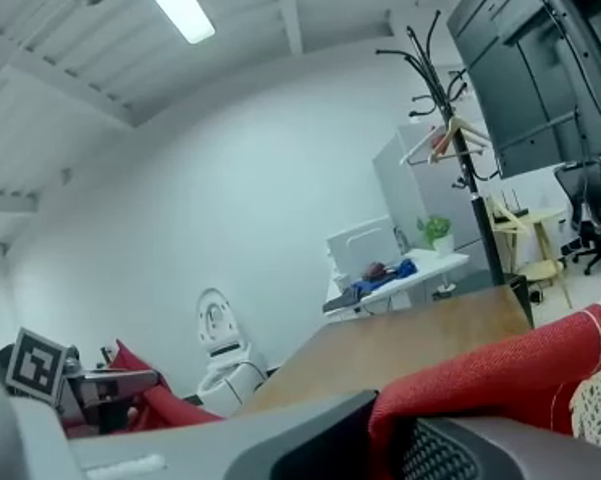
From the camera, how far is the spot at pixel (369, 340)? Approx. 0.55 metres
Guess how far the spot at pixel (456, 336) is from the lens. Approx. 0.37 metres
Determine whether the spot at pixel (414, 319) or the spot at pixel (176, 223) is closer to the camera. The spot at pixel (414, 319)
